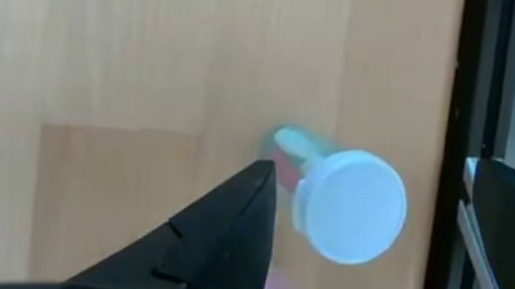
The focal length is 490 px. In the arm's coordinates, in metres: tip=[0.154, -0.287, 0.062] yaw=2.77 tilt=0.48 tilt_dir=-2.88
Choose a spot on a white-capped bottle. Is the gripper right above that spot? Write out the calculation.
White-capped bottle: at (351, 206)
Where the gripper would land: (359, 177)
Error right in the image ≈ -0.002 m
Error up in the image ≈ -0.006 m
Image right, in the arm's axes = (cos(yaw), sin(yaw)) = (cos(2.77), sin(2.77)) = (-0.932, 0.363)
Image up, in the arm's axes = (-sin(yaw), cos(yaw)) = (-0.363, -0.932)
Move = error right × image right + error up × image up = -0.002 × (-0.932, 0.363) + (-0.006) × (-0.363, -0.932) = (0.004, 0.005) m
New position = tip + move = (0.154, -0.287) + (0.004, 0.005) = (0.158, -0.282) m
Distance to move = √(0.004² + 0.005²) = 0.006 m
Lined up (within 0.02 m)? 0.006 < 0.02, so yes
